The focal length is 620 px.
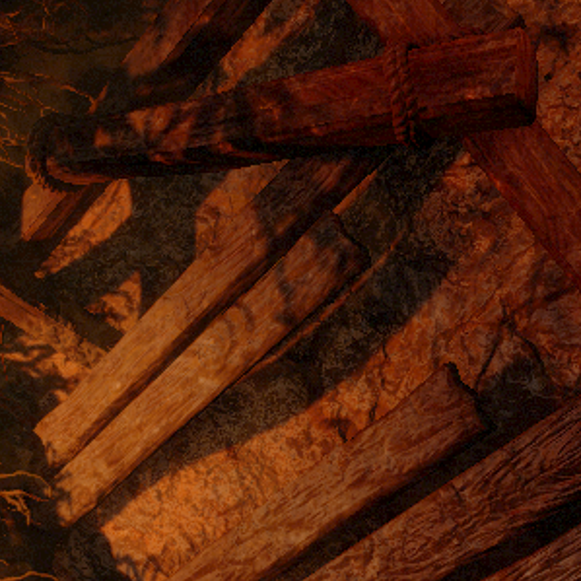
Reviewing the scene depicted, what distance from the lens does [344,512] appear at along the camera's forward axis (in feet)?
6.64

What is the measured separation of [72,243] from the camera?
3490 millimetres

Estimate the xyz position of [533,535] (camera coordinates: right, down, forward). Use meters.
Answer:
(0.81, 0.82, 1.93)

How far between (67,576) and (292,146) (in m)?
2.31

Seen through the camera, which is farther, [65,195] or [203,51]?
[65,195]

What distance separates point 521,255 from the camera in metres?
2.07

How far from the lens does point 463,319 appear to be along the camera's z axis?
2.17m

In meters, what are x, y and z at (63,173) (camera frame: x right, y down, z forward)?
(-0.84, -0.42, 2.51)

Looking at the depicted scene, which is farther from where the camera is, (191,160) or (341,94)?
(191,160)

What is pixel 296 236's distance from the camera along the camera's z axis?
237 cm

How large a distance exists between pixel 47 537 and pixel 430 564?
1806mm

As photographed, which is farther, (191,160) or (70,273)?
(70,273)

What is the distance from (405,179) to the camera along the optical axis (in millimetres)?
2502

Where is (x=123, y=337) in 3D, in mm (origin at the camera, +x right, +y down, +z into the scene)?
(-715, 220, 2775)

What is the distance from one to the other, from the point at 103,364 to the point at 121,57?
1477mm

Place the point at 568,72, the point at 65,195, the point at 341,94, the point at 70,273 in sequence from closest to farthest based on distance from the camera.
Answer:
the point at 341,94 < the point at 568,72 < the point at 65,195 < the point at 70,273

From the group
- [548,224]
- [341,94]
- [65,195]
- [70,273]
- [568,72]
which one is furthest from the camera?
[70,273]

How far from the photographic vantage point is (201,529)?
2542 millimetres

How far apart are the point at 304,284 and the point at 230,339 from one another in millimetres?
384

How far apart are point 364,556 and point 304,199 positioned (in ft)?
4.20

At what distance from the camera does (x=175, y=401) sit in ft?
8.33

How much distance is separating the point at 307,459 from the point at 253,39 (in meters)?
1.96

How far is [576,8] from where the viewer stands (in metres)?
2.19
